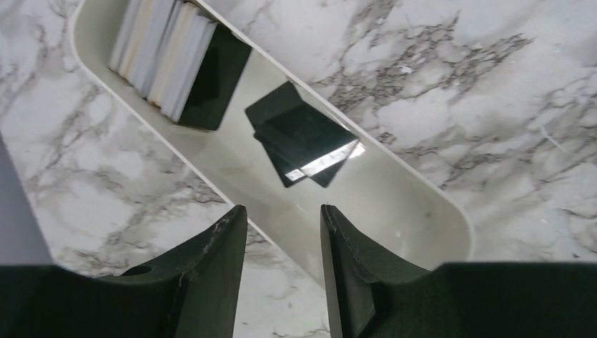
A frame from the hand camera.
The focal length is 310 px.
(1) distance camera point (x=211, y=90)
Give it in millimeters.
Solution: 275 mm.
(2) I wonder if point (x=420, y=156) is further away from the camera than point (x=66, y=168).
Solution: No.
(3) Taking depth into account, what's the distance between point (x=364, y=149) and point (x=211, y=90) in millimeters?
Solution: 144 mm.
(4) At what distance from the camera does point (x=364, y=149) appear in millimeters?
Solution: 268 mm.
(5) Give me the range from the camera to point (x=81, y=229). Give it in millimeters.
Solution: 367 mm.
